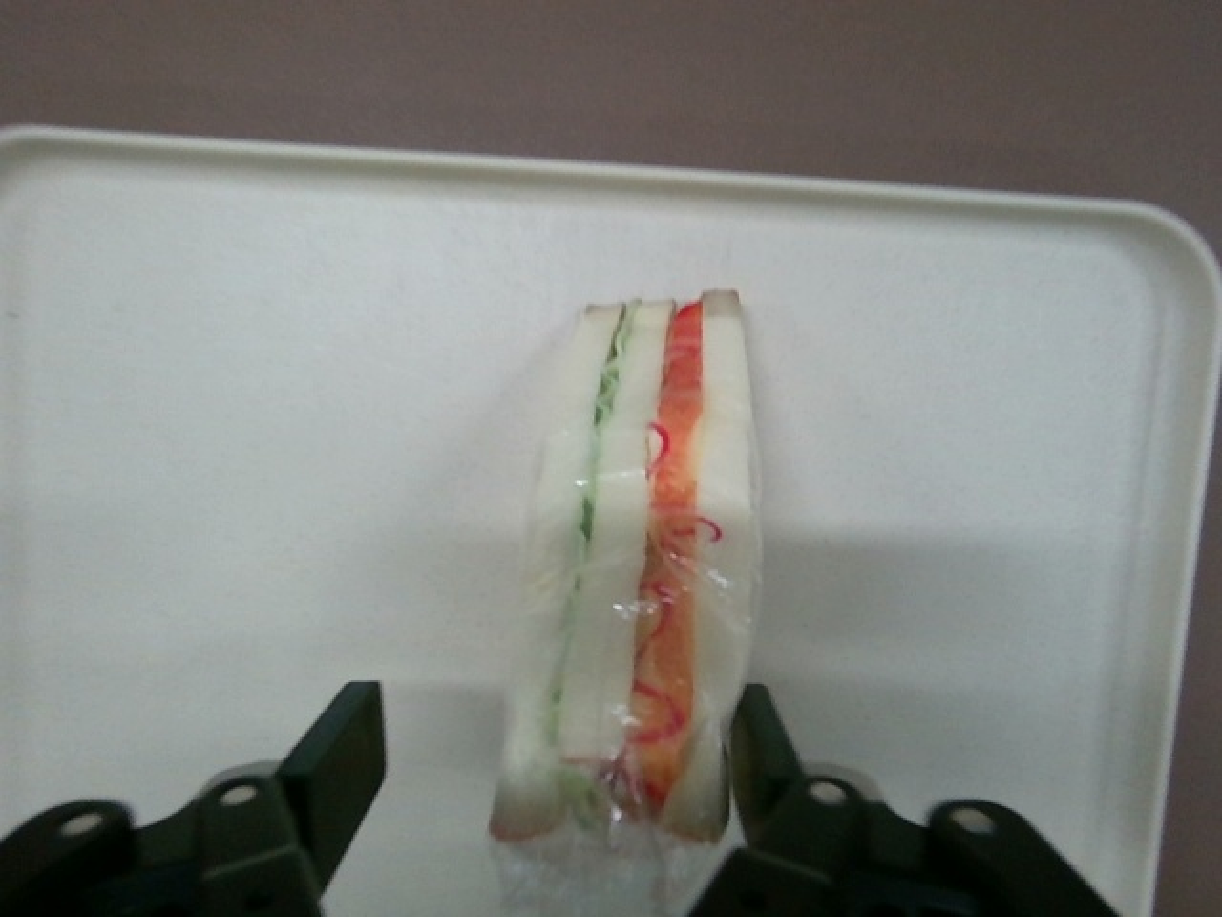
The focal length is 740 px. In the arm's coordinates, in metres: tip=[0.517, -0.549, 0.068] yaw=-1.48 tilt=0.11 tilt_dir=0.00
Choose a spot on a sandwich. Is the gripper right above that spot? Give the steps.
Sandwich: pixel (640, 575)
Spot straight below the gripper: (561, 705)
Error right in the image: about 0.017 m
Error up in the image: about 0.032 m
Image right, in the arm's axes = (cos(yaw), sin(yaw)) = (cos(-1.48), sin(-1.48)) = (0.091, -0.996)
Image up, in the arm's axes = (-sin(yaw), cos(yaw)) = (0.996, 0.091)
Move = error right * image right + error up * image up = 0.017 * (0.091, -0.996) + 0.032 * (0.996, 0.091) = (0.033, -0.014) m
Target = tip + move = (0.517, -0.549) + (0.033, -0.014) = (0.550, -0.563) m
Length of the move = sqrt(0.033^2 + (-0.014)^2) = 0.036 m
Lined up (within 0.02 m)? 0.036 >= 0.02, so no
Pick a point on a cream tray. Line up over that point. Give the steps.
Cream tray: pixel (251, 383)
Spot straight below the gripper: (561, 705)
Error right in the image: about -0.097 m
Error up in the image: about 0.076 m
Image right, in the arm's axes = (cos(yaw), sin(yaw)) = (cos(-1.48), sin(-1.48)) = (0.091, -0.996)
Image up, in the arm's axes = (-sin(yaw), cos(yaw)) = (0.996, 0.091)
Move = error right * image right + error up * image up = -0.097 * (0.091, -0.996) + 0.076 * (0.996, 0.091) = (0.067, 0.104) m
Target = tip + move = (0.517, -0.549) + (0.067, 0.104) = (0.584, -0.445) m
Length of the move = sqrt(0.067^2 + 0.104^2) = 0.124 m
Lined up to begin with (within 0.02 m)? 0.124 >= 0.02, so no
